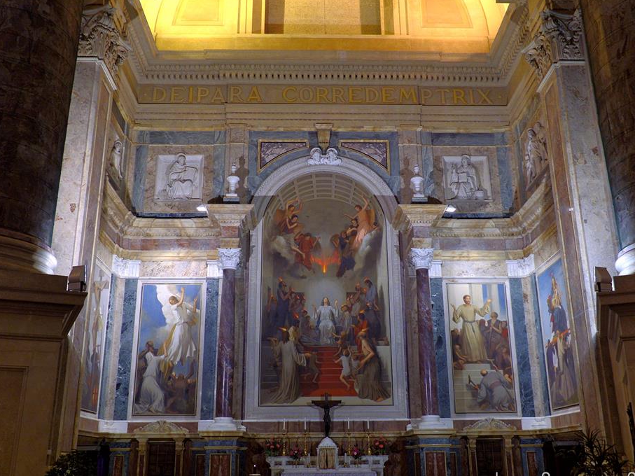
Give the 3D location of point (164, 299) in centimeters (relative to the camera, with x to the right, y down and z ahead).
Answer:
(-381, 155, 1644)

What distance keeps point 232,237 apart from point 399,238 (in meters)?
4.47

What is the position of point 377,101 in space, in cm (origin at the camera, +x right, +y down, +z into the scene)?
(164, -377, 1816)

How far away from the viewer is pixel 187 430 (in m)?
15.3

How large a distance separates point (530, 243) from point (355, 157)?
5118mm

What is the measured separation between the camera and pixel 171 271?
54.8 ft

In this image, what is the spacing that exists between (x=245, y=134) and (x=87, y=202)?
685cm

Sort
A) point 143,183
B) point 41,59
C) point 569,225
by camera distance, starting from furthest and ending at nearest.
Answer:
point 143,183 > point 569,225 > point 41,59

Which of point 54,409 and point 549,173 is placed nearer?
point 54,409

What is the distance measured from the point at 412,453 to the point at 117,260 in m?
8.52

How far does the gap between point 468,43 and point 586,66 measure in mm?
6893

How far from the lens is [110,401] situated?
50.7 feet

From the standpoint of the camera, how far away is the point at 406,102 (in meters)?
18.1

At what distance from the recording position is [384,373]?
648 inches

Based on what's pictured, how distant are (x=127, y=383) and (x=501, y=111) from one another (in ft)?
39.8

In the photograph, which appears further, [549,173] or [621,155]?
[549,173]

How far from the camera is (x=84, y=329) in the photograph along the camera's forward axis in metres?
11.6

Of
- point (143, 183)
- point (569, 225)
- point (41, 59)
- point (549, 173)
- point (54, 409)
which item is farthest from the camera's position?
point (143, 183)

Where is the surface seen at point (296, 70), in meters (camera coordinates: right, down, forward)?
(-0.58, -4.60, 18.13)

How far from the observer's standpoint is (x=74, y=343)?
10.9 meters

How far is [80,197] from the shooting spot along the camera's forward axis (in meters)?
11.6

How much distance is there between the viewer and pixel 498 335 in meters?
16.4

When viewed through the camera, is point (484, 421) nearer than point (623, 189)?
No
